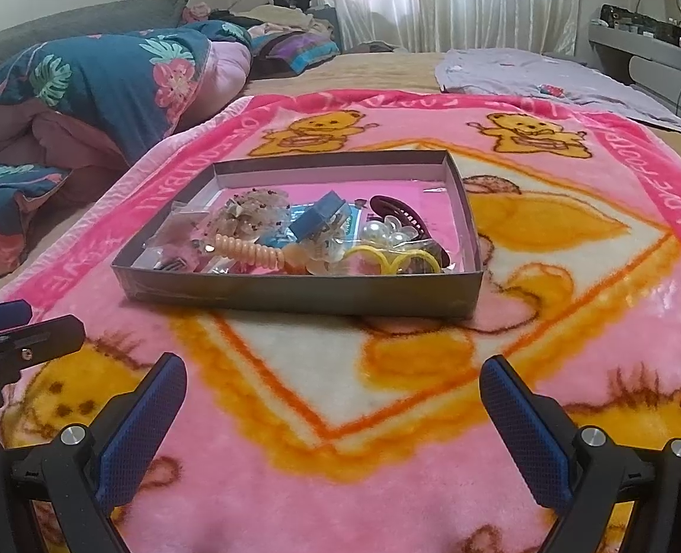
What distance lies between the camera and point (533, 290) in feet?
0.838

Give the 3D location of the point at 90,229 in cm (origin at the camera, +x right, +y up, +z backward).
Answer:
(-37.0, 6.6, -44.4)

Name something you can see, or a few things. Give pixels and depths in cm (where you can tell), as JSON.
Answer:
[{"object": "dark brown hair clip", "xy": [398, 212], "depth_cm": 31.0}, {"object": "small blue box", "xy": [318, 219], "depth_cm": 25.3}, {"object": "shallow grey cardboard tray", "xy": [300, 293], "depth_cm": 25.0}, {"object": "folded floral quilt", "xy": [87, 105], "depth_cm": 45.1}, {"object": "lilac cloth", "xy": [543, 76]}, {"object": "peach spiral hair tie", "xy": [251, 248]}]

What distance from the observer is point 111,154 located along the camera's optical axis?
567mm

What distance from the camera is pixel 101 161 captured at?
566mm

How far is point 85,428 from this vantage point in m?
0.065

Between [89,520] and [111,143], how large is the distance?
2.178 ft

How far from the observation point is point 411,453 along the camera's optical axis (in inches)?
6.75

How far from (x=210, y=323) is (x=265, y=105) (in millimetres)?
624

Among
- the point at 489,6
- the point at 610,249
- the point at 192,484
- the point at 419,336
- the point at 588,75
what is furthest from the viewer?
the point at 489,6

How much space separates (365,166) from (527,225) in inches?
7.87

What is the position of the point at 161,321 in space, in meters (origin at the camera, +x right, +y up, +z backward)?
(-0.146, -0.038, -0.271)

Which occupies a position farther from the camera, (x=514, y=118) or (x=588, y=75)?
(x=588, y=75)

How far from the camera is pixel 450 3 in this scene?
196.9 cm

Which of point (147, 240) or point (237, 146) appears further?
point (237, 146)

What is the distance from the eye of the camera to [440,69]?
1013mm

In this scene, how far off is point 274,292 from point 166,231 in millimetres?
122

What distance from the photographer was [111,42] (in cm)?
47.6
